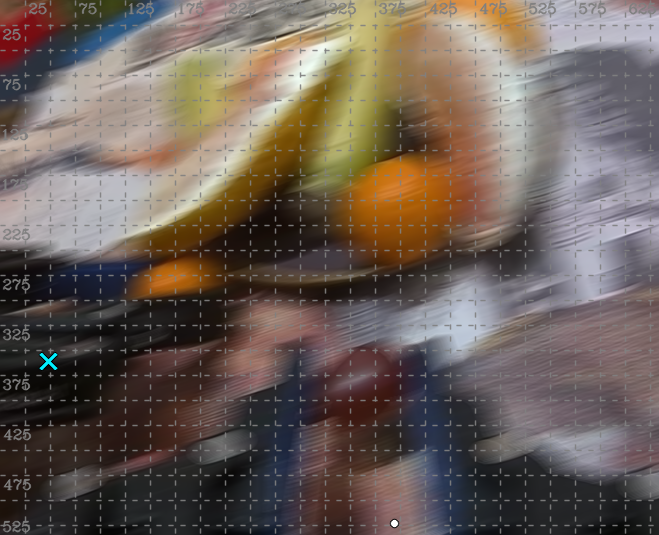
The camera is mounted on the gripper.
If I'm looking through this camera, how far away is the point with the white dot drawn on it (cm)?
12.2 cm
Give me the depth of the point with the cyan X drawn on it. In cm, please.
9.7 cm
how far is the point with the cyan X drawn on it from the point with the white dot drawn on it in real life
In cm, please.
9.9 cm
